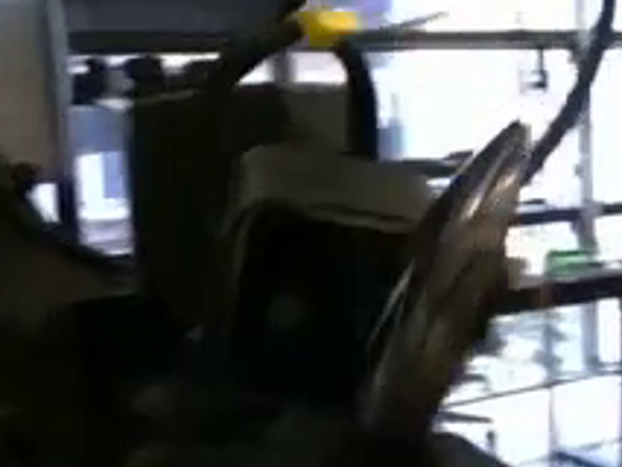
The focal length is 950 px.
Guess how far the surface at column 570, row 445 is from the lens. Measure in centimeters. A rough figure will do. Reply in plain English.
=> The surface at column 570, row 445 sits 357 centimeters from the camera.
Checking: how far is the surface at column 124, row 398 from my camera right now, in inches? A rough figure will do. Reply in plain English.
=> The camera sees the surface at column 124, row 398 at a depth of 11 inches.
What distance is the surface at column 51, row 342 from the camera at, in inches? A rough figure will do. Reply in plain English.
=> From the viewpoint of this photo, the surface at column 51, row 342 is 12 inches away.
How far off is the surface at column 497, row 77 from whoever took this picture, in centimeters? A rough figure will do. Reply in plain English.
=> The camera is separated from the surface at column 497, row 77 by 410 centimeters.
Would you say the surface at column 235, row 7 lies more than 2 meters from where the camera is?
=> Yes.
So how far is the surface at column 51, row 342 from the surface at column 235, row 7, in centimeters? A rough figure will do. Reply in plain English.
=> A straight line from the surface at column 51, row 342 to the surface at column 235, row 7 would be 355 centimeters long.
